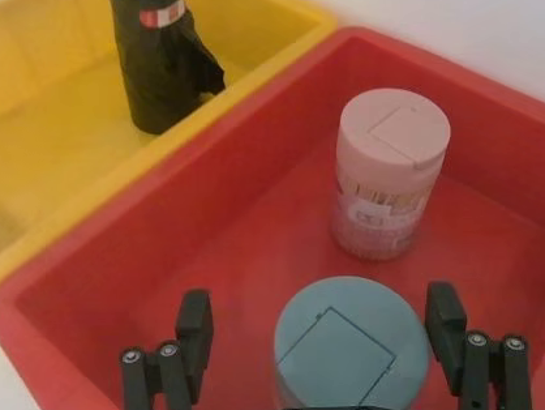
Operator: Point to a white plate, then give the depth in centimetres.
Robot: No white plate in this image
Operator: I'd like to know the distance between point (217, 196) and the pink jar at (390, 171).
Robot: 9.1 cm
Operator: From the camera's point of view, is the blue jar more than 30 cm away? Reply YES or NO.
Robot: NO
